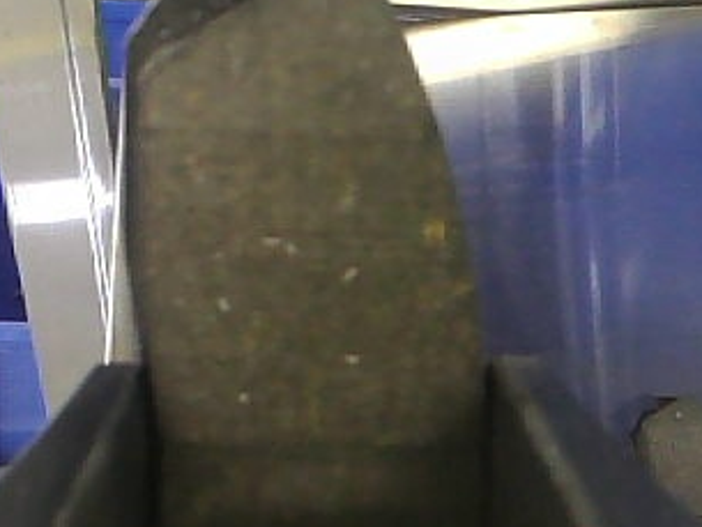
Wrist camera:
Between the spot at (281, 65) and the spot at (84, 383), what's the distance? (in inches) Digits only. 1.4
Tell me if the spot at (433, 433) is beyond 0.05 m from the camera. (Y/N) Y
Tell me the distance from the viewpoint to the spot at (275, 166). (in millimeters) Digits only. 105
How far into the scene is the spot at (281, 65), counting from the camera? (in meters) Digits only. 0.106
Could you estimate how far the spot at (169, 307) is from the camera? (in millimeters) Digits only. 105
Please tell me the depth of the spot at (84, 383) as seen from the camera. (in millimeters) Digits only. 111
